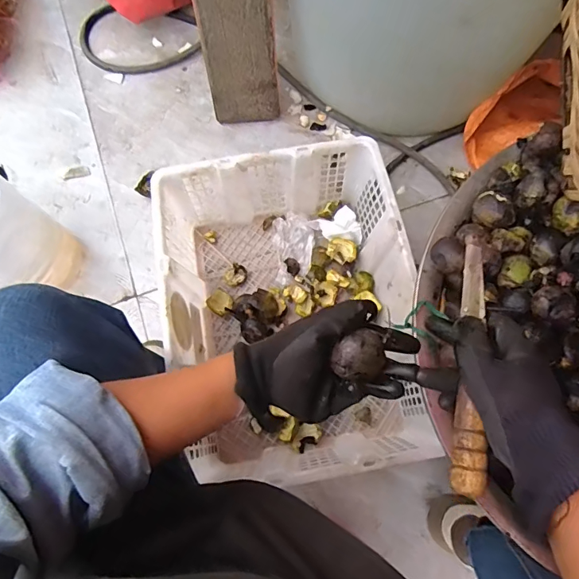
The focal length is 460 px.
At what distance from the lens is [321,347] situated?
1.274 feet

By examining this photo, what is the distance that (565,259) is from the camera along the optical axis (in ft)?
1.793

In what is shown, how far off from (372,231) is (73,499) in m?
0.578

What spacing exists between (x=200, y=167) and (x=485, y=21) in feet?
1.748

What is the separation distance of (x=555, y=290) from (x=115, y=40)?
0.943m

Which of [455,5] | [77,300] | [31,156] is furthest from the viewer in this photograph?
[31,156]

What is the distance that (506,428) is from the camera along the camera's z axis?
32.3 centimetres

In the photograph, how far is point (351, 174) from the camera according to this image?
771 mm

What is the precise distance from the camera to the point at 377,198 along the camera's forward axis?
721mm

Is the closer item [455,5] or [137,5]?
[455,5]

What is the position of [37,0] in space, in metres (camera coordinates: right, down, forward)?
(-0.545, -0.626, 0.987)

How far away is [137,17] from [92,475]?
94.8cm

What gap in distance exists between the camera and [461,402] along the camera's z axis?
0.364 metres

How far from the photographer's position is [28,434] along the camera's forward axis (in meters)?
0.293

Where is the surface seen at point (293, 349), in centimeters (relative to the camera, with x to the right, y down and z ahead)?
(0.4, 5.0, 38.3)

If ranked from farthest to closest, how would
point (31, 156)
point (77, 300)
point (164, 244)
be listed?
point (31, 156)
point (164, 244)
point (77, 300)

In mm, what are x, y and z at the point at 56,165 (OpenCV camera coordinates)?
(-448, -239, 876)

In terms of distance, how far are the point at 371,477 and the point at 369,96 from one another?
2.177 feet

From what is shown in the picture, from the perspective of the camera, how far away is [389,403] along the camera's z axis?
2.427 ft

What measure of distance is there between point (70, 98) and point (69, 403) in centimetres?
80.5

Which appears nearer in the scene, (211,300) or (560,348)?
(560,348)

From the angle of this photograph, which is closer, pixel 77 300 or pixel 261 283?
pixel 77 300

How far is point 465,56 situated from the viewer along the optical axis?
0.788m
